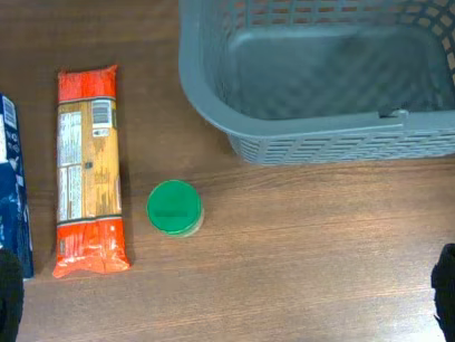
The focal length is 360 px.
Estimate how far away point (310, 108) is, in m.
0.555
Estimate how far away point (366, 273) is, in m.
0.511
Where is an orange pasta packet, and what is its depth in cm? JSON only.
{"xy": [89, 222], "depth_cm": 48.7}
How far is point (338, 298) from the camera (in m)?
0.499
